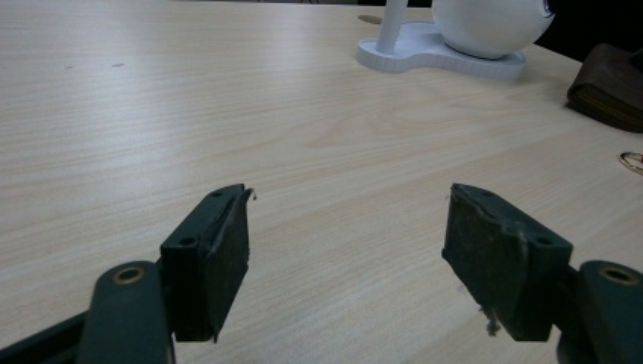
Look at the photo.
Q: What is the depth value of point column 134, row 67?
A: 0.265 m
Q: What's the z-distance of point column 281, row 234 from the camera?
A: 0.157 m
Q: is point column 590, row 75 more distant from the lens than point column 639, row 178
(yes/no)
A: yes
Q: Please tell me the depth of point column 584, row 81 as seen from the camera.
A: 0.329 m
